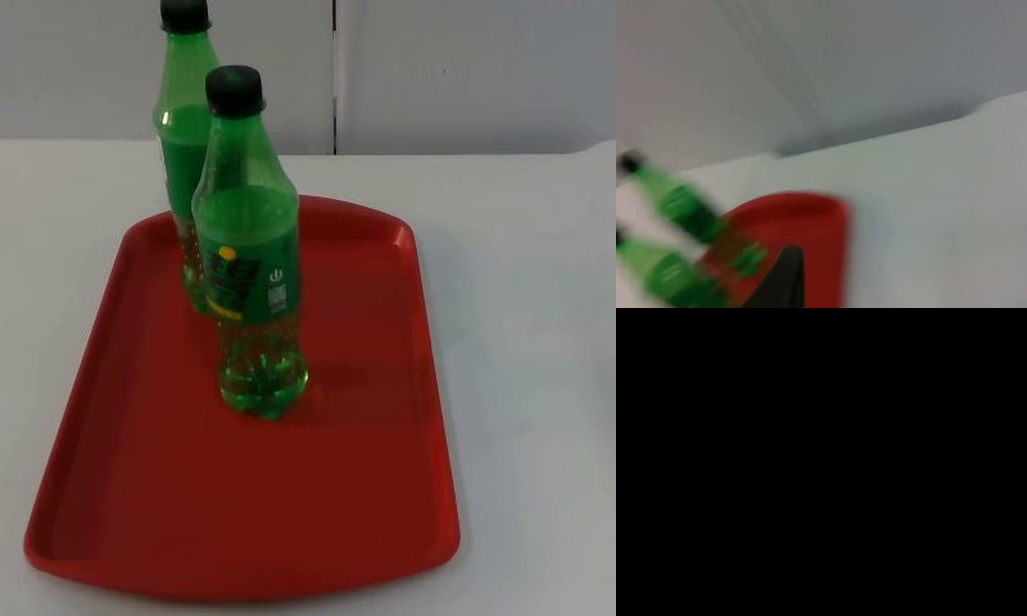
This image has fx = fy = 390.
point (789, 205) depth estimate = 24.1 in
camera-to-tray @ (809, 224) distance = 23.6 in
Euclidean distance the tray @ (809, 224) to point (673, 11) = 14.8 in
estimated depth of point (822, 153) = 28.3 in
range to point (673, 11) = 22.8 in
